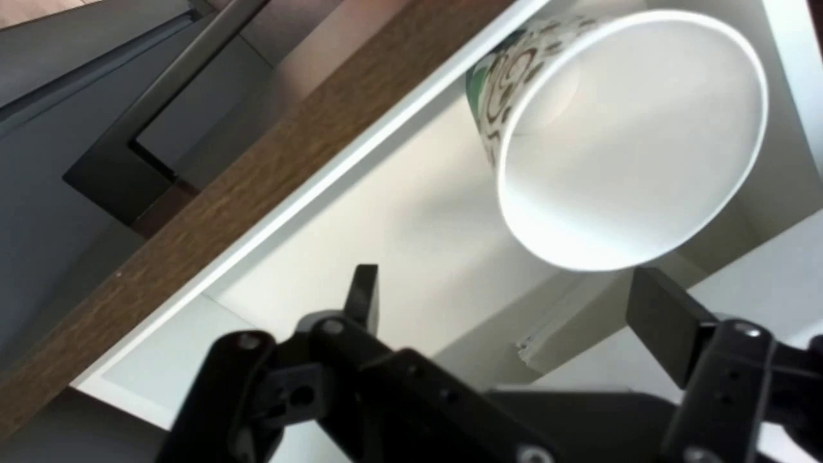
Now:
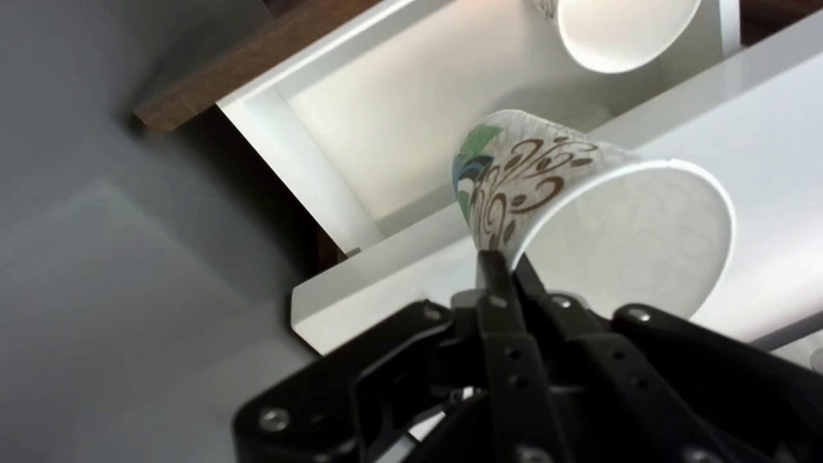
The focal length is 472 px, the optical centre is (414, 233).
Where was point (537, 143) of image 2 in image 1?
moved
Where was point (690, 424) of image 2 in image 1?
on the gripper
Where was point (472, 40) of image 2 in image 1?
[431, 188]
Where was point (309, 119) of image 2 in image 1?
[248, 313]
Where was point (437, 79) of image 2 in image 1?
[398, 240]
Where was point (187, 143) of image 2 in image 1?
[68, 408]
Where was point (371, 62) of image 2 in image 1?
[304, 240]
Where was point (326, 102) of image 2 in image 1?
[262, 292]
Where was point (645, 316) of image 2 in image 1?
on the gripper
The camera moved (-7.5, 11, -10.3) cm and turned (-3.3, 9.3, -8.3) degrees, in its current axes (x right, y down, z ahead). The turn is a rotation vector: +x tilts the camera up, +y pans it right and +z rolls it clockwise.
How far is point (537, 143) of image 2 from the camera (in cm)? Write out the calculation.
Same point in image 1: it moved, so can't triangulate
Depth ≈ 17.7 cm
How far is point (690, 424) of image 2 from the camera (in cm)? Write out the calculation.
Same point in image 1: it moves with the camera, so can't triangulate
Depth ≈ 7.5 cm
